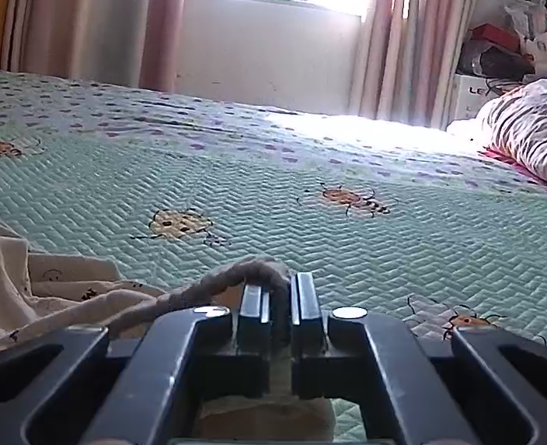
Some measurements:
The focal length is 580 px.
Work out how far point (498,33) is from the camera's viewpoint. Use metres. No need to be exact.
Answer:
2.3 m, roughly.
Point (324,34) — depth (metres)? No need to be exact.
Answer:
Roughly 2.5 m from the viewpoint.
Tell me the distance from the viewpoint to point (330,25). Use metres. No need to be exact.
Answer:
Approximately 2.5 m.
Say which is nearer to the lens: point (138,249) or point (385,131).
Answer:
point (138,249)
